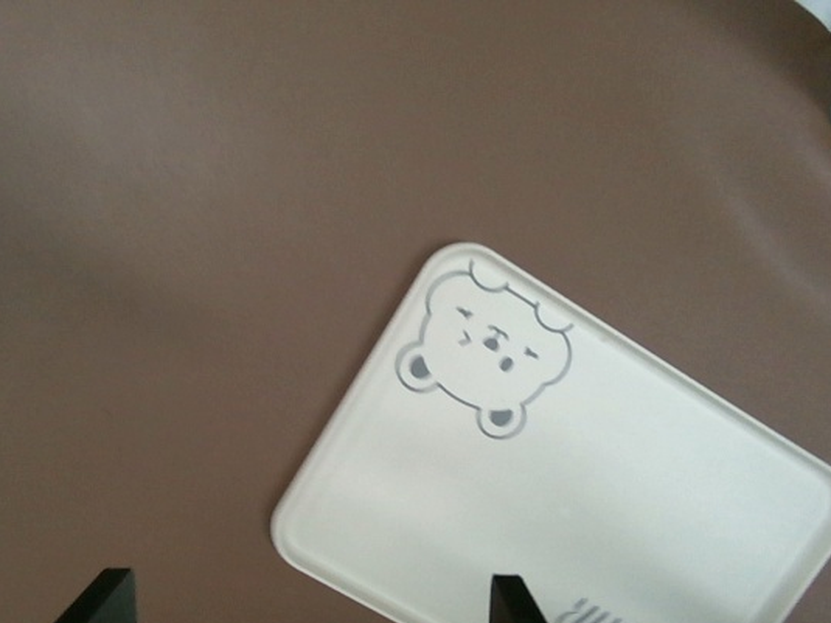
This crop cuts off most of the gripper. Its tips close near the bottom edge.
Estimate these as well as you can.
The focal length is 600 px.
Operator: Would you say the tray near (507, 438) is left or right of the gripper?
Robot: Hmm, right.
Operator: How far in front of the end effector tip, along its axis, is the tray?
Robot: Around 281 mm to go.
